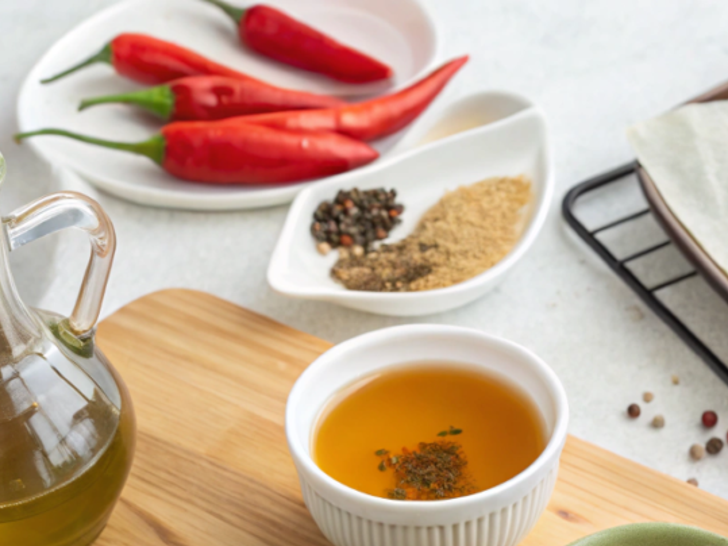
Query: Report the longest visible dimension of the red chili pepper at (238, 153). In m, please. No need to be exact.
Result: Around 0.15m
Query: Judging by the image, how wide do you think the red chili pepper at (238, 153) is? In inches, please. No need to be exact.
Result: Around 1in
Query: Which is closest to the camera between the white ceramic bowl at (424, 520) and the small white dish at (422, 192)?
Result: The white ceramic bowl
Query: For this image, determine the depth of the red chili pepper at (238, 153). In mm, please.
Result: Around 775mm
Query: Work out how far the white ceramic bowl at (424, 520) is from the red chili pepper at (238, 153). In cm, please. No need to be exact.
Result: Around 28cm
